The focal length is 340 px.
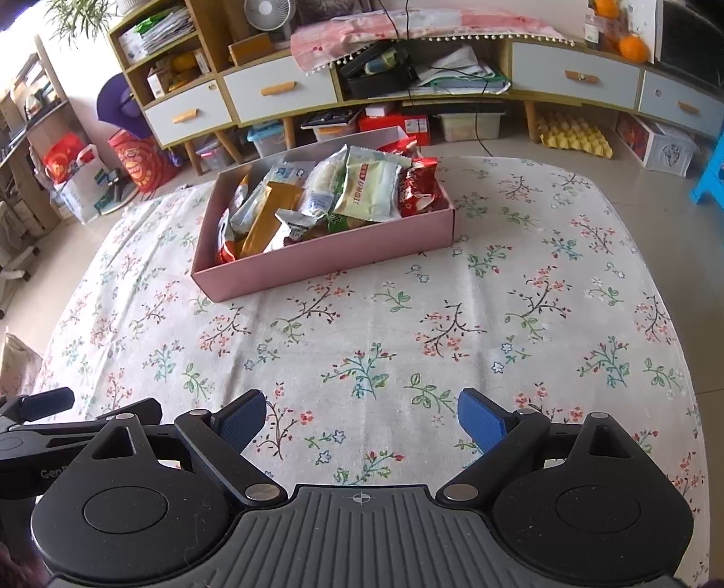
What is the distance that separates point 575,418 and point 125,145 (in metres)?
1.711

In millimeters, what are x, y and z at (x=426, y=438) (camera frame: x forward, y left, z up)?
(218, -44, -87)

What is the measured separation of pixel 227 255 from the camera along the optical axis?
31.0cm

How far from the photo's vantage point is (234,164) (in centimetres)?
122.0

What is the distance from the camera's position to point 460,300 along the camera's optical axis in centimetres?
27.9

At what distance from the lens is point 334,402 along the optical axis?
24.5 centimetres

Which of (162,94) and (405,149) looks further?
(162,94)

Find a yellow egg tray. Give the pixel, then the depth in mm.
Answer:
[575,136], 910 mm

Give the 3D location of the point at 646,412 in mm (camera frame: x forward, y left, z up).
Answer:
(184, -219, -77)

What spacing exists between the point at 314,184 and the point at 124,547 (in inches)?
13.08

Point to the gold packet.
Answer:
[267, 217]

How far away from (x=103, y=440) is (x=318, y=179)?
0.311 m

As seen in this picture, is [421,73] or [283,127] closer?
[421,73]

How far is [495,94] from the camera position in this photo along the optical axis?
0.788 metres

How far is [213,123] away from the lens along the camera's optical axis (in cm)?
101.0

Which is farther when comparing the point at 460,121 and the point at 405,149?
the point at 460,121

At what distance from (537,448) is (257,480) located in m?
0.068

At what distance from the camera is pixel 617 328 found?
23.0 cm

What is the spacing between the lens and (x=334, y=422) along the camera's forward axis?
236 millimetres
